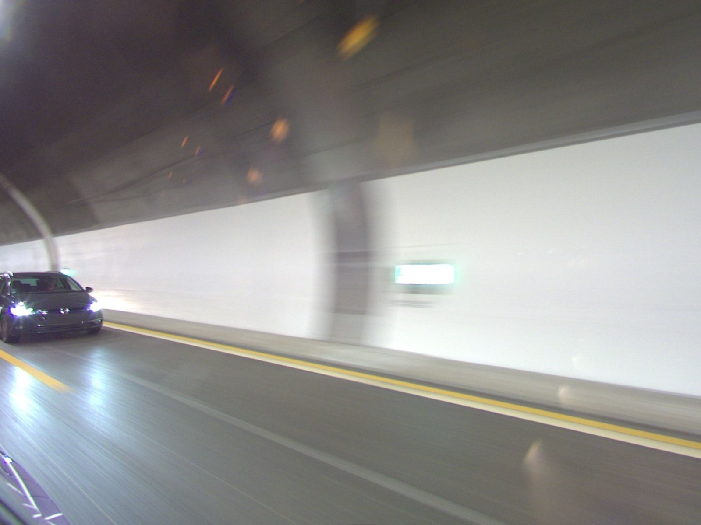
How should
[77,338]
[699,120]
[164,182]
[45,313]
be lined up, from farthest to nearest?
[164,182] → [45,313] → [77,338] → [699,120]

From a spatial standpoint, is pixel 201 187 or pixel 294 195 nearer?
pixel 294 195

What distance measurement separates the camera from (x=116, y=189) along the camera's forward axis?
1470 cm

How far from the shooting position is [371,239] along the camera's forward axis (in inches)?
325

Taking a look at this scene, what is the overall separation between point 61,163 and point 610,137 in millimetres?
17181

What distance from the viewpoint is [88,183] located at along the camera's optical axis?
15.8 meters

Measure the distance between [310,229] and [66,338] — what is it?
573cm

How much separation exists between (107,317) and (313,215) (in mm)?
7937

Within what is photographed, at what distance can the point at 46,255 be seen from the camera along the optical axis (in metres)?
22.9

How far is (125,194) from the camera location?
14.5 m

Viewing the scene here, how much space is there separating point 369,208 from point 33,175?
16.6m

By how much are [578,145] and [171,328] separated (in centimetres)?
924

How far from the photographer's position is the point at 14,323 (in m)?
10.3

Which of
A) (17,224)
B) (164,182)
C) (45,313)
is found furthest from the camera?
(17,224)

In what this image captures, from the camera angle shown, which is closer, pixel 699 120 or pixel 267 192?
pixel 699 120

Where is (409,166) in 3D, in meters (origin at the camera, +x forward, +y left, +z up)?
(7.36, -1.01, 1.57)

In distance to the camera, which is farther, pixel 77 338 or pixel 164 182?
pixel 164 182

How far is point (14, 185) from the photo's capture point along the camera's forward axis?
65.8 feet

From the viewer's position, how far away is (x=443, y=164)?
6912 mm

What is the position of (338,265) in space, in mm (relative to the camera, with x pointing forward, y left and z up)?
(8766, 225, -62)

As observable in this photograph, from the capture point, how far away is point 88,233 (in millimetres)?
18286

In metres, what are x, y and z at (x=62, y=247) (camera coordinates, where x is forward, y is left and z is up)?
(20.95, 13.47, 0.70)

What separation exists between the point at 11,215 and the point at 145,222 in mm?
14531
